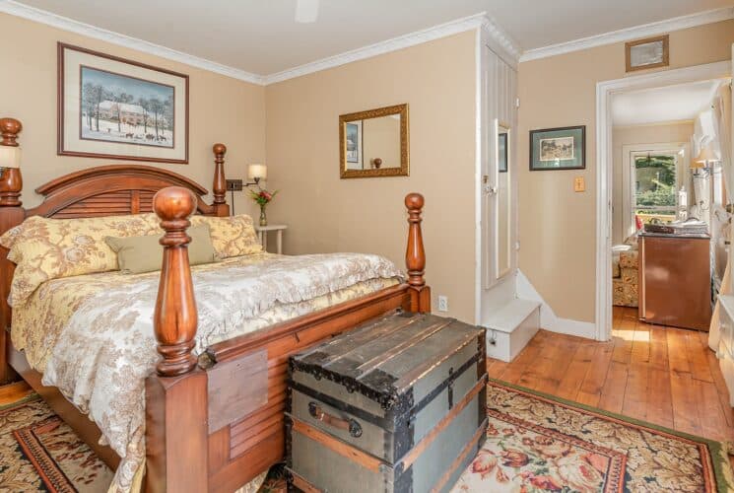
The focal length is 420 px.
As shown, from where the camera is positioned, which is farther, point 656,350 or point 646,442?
point 656,350

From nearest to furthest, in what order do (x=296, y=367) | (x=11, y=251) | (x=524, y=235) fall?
1. (x=296, y=367)
2. (x=11, y=251)
3. (x=524, y=235)

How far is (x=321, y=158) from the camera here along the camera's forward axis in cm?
402

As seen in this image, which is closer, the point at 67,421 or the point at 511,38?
the point at 67,421

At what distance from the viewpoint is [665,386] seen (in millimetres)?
2602

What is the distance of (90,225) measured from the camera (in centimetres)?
262

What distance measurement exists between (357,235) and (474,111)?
1450 mm

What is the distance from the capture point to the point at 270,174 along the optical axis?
4457mm

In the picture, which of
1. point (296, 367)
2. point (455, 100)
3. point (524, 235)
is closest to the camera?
point (296, 367)

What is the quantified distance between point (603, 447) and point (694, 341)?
2.14m

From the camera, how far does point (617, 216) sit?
24.6 feet

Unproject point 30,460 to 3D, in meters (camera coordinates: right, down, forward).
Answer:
(-1.48, 0.94, 1.85)

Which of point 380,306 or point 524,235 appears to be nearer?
point 380,306

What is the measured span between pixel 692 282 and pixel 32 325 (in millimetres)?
4897

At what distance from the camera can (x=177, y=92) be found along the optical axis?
367 cm

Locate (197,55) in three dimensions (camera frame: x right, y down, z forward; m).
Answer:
(-1.49, -1.68, 3.71)

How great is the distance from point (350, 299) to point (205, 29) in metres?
2.45

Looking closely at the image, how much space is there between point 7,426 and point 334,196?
108 inches

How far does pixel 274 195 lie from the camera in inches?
174

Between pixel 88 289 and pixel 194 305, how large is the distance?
1053 mm

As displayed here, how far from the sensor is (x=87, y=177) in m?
3.05

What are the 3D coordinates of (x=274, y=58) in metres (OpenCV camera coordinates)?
(-0.84, -1.70, 3.81)

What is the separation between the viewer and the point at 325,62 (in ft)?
12.7
